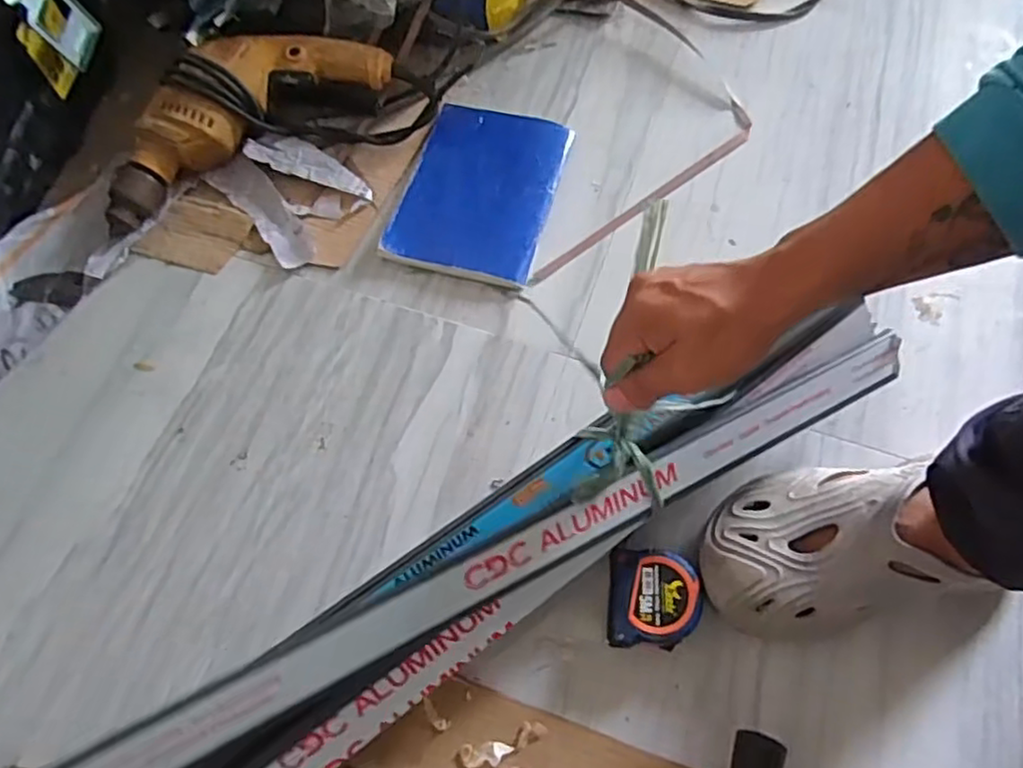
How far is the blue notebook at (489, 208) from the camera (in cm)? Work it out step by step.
Edge pixels: (500, 111), (447, 273)
Actual size ≈ 16.8 cm
Apparent size = sqrt((500 - 447)^2 + (273 - 111)^2) = 170 px
Focal length ≈ 680 px
Depth = focal length * actual size / apparent size = 680 * 16.8 / 170 = 67.2 cm
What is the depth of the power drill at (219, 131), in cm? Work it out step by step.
Edge pixels: (106, 218), (392, 56)
Actual size ≈ 33.2 cm
Apparent size = sqrt((392 - 106)^2 + (218 - 56)^2) = 329 px
Depth = focal length * actual size / apparent size = 680 * 33.2 / 329 = 68.6 cm
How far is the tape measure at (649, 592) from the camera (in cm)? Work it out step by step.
Edge pixels: (663, 550), (663, 649)
Actual size ≈ 7.3 cm
Apparent size = 649 - 550 = 99 px
Depth = focal length * actual size / apparent size = 680 * 7.3 / 99 = 50.1 cm
